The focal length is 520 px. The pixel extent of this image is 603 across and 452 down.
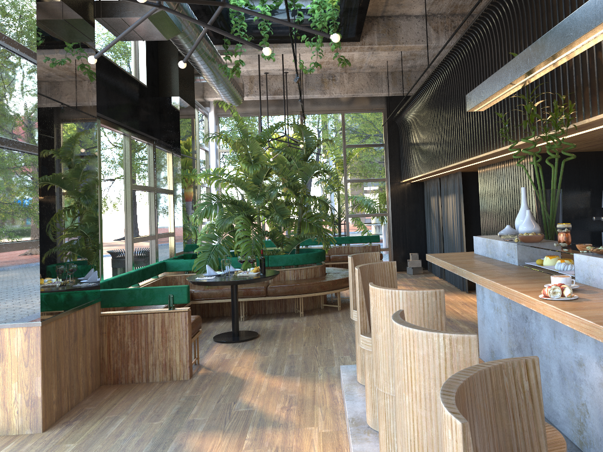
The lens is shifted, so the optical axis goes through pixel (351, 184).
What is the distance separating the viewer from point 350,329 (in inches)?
254

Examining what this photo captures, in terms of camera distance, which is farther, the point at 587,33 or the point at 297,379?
the point at 297,379

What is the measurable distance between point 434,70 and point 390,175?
4532 millimetres

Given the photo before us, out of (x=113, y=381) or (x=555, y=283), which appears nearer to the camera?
(x=555, y=283)

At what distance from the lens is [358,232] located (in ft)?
39.9

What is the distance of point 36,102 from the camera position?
150 inches

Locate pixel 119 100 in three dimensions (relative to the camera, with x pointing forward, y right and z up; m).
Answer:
(6.22, -2.75, 0.99)

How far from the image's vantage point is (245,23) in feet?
23.4

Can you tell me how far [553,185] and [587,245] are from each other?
1.05 metres

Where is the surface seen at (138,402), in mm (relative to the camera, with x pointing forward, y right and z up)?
(4215, -1712, -1764)

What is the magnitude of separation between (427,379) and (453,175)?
7869 millimetres

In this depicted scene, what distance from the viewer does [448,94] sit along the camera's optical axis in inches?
301

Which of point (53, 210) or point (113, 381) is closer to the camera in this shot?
point (53, 210)

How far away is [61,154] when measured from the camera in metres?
4.14

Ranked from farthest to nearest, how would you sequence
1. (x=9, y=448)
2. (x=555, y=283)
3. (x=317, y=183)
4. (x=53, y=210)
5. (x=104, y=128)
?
(x=317, y=183) > (x=104, y=128) > (x=53, y=210) > (x=9, y=448) > (x=555, y=283)

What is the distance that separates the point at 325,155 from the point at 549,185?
22.6ft

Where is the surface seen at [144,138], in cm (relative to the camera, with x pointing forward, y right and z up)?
(733, -290, 64)

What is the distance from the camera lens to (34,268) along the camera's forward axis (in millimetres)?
3750

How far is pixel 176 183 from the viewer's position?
776cm

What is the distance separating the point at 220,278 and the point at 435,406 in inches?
191

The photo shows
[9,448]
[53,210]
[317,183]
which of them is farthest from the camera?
[317,183]

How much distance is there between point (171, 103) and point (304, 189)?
7.99ft

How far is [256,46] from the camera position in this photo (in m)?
3.70
